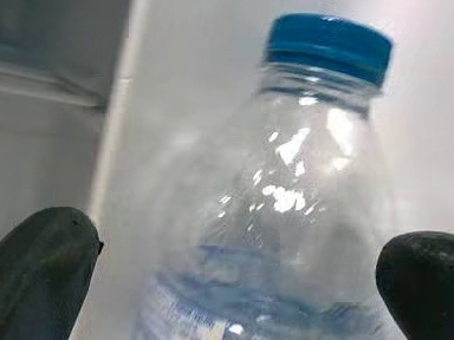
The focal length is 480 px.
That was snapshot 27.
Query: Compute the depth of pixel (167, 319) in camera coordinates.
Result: approx. 10.9 cm
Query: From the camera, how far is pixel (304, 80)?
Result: approx. 11.1 cm
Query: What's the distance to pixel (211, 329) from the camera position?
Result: approx. 10.4 cm
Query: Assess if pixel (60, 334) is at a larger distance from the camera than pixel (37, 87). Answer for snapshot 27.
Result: no
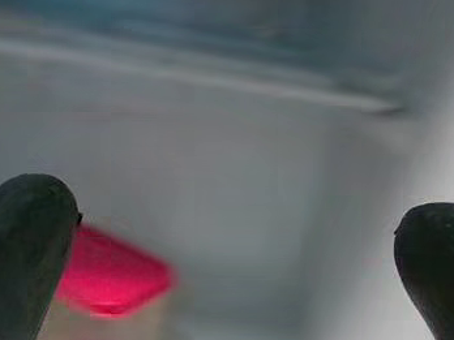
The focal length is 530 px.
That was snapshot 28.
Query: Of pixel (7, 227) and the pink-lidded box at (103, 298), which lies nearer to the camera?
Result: pixel (7, 227)
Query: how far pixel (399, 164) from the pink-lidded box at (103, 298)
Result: approx. 16.5 cm
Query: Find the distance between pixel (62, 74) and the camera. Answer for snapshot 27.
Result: approx. 39.3 cm
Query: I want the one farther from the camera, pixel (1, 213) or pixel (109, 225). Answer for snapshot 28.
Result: pixel (109, 225)
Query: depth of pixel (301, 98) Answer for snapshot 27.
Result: approx. 11.3 cm
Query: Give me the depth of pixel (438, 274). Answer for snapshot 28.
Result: approx. 8.9 cm
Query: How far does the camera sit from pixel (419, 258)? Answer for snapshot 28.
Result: approx. 9.6 cm
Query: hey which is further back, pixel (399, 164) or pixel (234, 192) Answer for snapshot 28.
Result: pixel (234, 192)
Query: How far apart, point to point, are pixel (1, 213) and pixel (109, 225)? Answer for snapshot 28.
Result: approx. 30.4 cm
